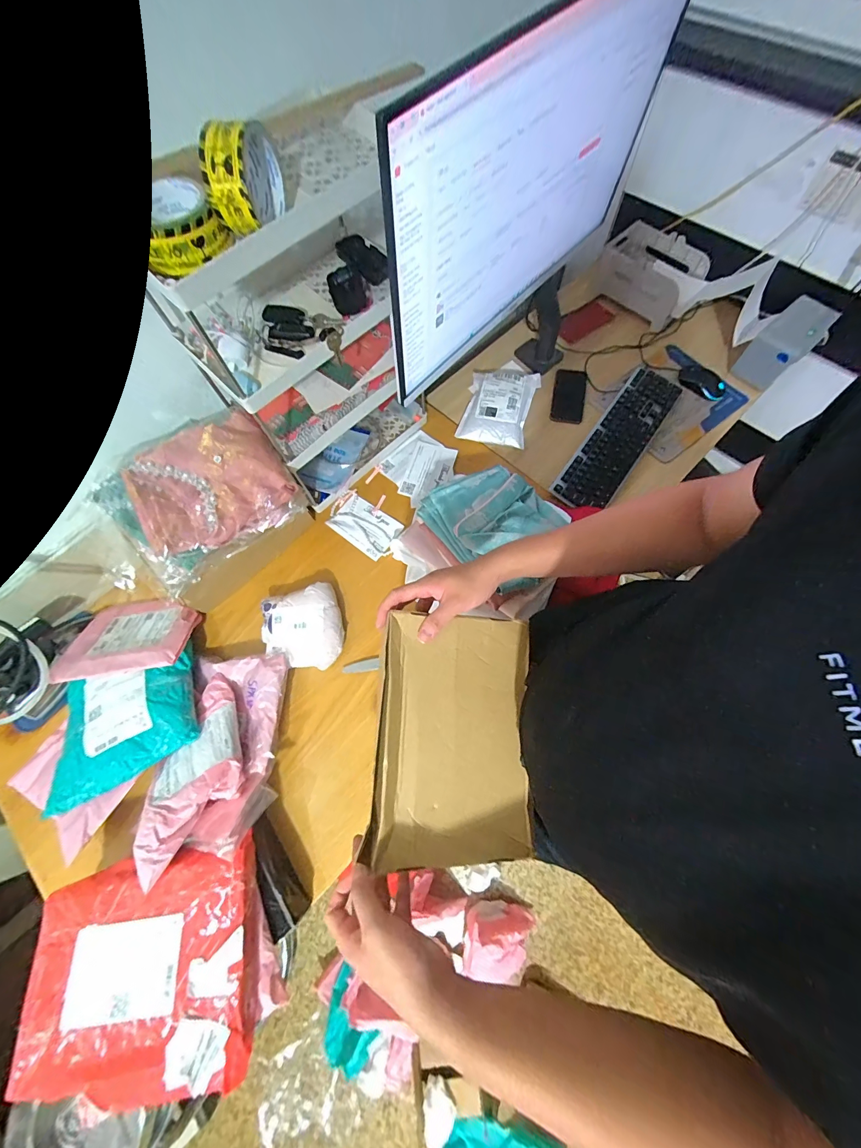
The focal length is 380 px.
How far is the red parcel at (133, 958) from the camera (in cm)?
50.7
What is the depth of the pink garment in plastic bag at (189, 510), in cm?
67.8
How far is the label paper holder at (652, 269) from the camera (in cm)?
102.7
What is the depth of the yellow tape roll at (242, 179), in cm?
42.3
